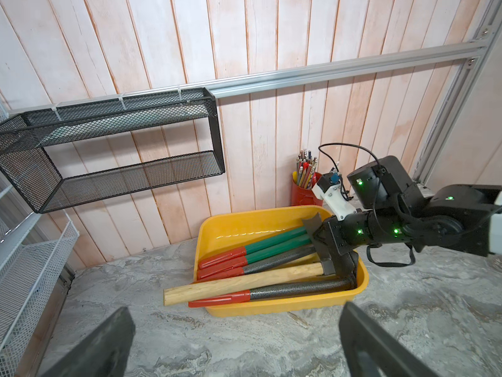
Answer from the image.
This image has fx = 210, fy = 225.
Left or right of the gripper: the small hoe at (243, 280)? Reply in plain English. -> Right, judging by the image.
How much distance separates the camera from the small hoe at (243, 280)? Reply in plain English. -> It's 40.5 cm away.
